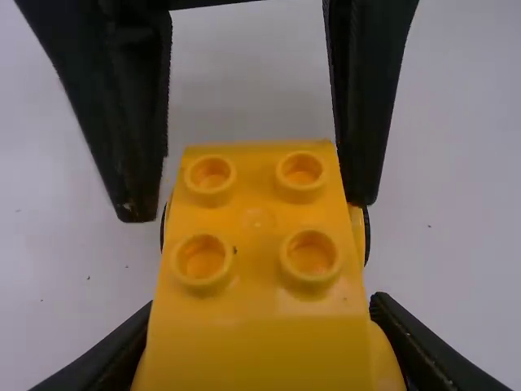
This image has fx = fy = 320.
> Tell me the up/down offset of the yellow block relative to the end effector's line of sight in the wrist image. [m] Roughly is fine.
Up by 0.04 meters.
> What's the depth to the yellow block, in m? Roughly is fine.
0.05 meters.
